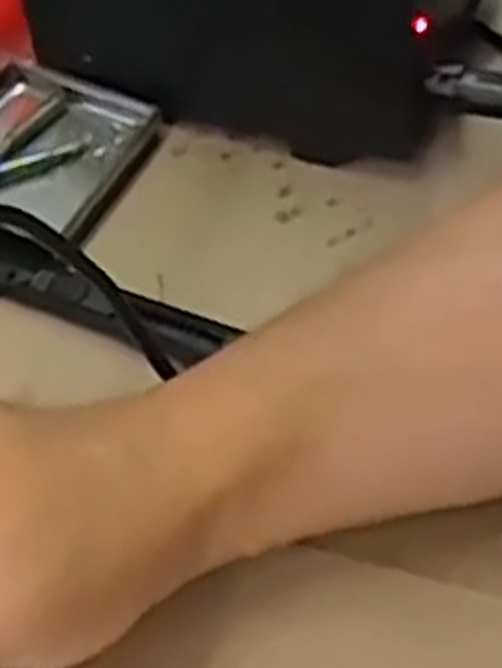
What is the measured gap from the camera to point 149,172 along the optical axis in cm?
41.7

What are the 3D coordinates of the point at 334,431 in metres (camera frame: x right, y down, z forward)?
(0.020, 0.023, 0.285)

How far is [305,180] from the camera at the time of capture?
408 mm

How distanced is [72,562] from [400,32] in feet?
0.653

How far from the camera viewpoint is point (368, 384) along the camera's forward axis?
0.942ft

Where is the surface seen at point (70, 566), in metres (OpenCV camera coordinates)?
(-0.037, 0.048, 0.248)

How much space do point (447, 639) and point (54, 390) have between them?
143 mm

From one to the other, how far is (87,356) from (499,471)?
13.7 centimetres

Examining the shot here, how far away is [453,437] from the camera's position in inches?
11.55

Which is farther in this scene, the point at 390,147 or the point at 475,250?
the point at 390,147

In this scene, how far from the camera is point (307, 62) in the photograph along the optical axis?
14.77 inches

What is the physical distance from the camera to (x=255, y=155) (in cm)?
41.8

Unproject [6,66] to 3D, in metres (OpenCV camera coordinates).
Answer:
(-0.088, -0.096, 0.428)

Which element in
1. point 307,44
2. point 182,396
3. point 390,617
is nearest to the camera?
point 182,396

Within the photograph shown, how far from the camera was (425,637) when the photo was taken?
0.316m

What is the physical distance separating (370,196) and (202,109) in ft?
0.227

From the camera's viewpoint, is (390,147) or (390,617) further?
(390,147)

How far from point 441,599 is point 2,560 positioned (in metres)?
0.133

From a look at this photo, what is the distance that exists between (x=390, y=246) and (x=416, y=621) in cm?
12.7

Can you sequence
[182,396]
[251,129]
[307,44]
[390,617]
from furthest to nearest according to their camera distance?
[251,129], [307,44], [390,617], [182,396]

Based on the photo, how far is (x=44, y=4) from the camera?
0.423 metres

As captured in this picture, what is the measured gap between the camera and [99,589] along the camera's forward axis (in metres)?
0.253

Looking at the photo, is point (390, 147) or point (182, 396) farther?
point (390, 147)
